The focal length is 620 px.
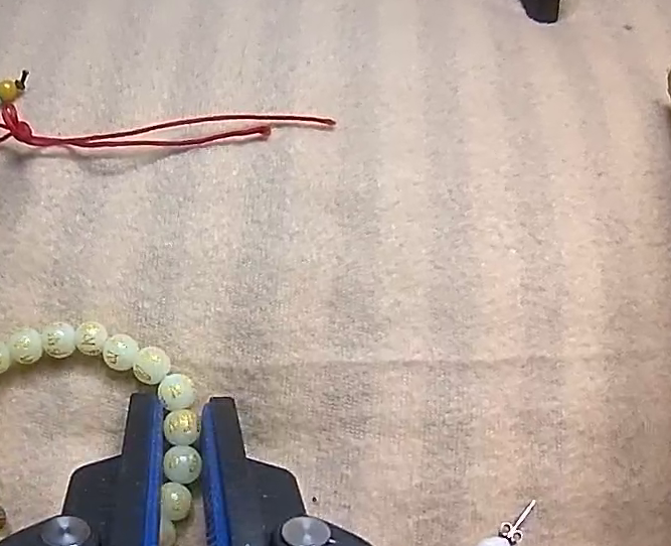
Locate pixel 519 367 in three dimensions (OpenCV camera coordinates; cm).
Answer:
(4.1, 2.0, 13.0)

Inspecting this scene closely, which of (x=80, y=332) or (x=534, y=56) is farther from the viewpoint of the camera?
(x=534, y=56)

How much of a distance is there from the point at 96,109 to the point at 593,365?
5.42 inches

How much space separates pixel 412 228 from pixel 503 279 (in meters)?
0.024

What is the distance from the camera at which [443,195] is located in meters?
0.144

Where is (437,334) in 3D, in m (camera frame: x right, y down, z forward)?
(0.022, 0.013, 0.132)

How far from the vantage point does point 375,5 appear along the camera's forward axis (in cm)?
16.5

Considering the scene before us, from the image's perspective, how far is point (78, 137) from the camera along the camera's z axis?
0.464 feet

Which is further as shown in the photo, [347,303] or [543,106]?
[543,106]

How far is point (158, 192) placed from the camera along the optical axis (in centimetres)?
14.1

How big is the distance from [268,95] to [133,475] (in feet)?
0.330

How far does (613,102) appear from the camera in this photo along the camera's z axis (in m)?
0.158

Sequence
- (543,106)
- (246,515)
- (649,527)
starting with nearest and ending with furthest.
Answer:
(246,515), (649,527), (543,106)

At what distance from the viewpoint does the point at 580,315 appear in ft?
0.442

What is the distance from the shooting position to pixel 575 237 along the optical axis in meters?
0.142

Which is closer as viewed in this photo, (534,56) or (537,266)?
(537,266)

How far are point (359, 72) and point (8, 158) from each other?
0.095m

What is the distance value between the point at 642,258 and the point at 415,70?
0.248ft

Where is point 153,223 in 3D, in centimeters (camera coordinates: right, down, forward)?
(-4.2, -1.1, 13.8)

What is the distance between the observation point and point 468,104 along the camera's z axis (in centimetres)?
15.4

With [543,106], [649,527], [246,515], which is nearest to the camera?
[246,515]

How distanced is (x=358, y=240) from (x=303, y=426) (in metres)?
0.043

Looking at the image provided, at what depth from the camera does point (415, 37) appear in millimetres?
162
